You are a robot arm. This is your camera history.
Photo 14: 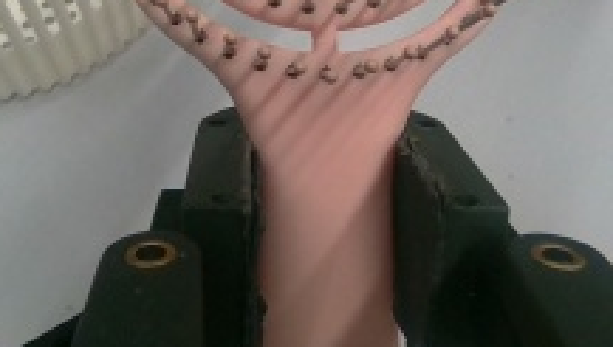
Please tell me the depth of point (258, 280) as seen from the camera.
88 millimetres
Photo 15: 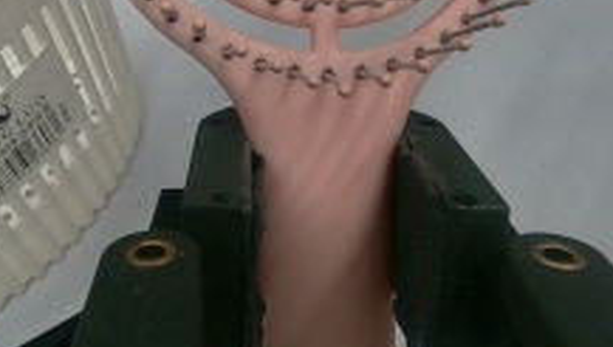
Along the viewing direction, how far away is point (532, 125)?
228 millimetres
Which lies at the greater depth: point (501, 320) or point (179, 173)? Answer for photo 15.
point (179, 173)
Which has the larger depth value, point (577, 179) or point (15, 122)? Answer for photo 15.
point (577, 179)
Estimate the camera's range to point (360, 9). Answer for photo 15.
82 millimetres
